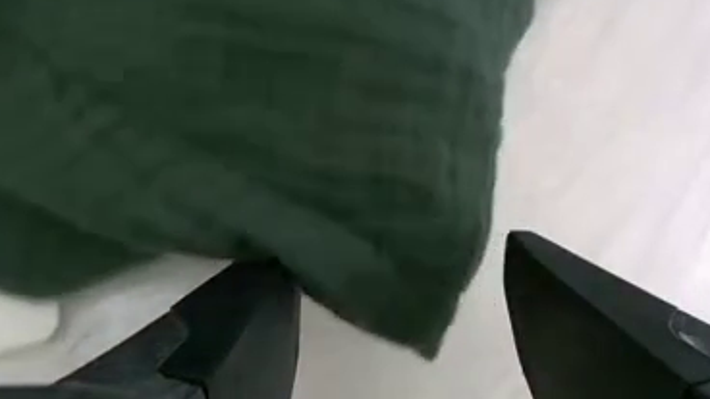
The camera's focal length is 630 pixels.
### What is the projected distance from the fingertips to the cloth near [122, 26] along the approach direction? Roughly is fine.
6 millimetres

### Horizontal and vertical move so the jaws point at the cloth near [122, 26]? Roughly is fine.
47 millimetres to the left, then 40 millimetres up

